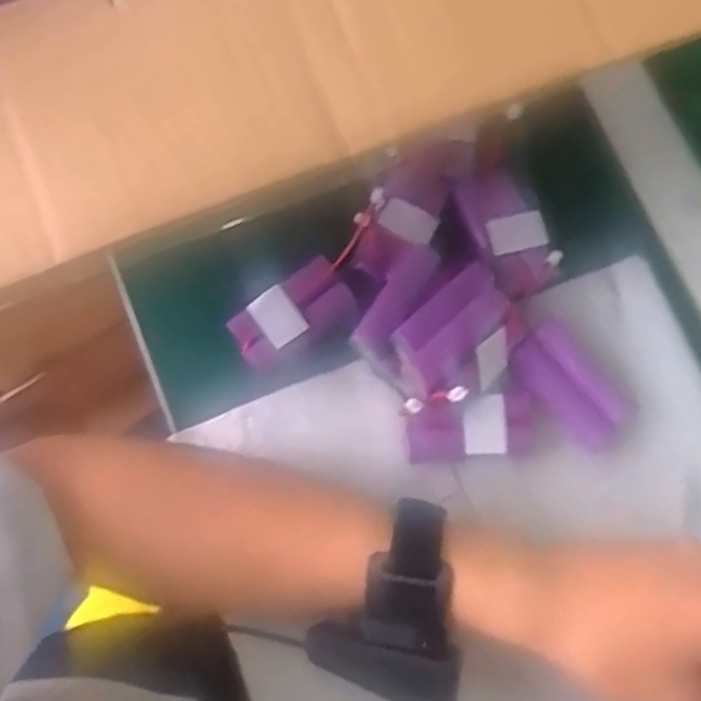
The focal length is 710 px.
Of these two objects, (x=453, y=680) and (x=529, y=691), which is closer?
(x=453, y=680)

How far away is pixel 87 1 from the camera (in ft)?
0.815

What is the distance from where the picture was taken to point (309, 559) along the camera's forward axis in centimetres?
31.9

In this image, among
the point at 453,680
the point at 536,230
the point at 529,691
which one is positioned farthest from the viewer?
the point at 536,230

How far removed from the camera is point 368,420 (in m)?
0.373

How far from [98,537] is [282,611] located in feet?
0.291

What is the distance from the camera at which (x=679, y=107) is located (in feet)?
2.450

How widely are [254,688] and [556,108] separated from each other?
1.092 feet

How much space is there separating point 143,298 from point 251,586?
156 millimetres

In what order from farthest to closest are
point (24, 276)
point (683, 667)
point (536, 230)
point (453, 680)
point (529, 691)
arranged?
point (536, 230) → point (529, 691) → point (453, 680) → point (683, 667) → point (24, 276)

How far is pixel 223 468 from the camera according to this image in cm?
33.4

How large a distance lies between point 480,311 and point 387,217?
0.076m

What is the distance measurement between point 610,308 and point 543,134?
0.332ft

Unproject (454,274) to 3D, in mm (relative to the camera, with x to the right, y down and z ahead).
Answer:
(55, -40, 374)

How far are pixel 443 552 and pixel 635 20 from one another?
0.716 ft

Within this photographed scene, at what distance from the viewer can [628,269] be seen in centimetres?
39.2

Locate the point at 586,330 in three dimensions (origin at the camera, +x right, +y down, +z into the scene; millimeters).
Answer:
(128, -11, 385)

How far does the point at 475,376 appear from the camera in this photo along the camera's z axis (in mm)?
348

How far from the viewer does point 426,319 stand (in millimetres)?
359

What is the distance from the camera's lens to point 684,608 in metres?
0.290

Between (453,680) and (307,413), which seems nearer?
(453,680)

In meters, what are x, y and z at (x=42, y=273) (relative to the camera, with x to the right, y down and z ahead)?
(-0.101, -0.025, 0.232)

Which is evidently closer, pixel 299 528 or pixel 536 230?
pixel 299 528
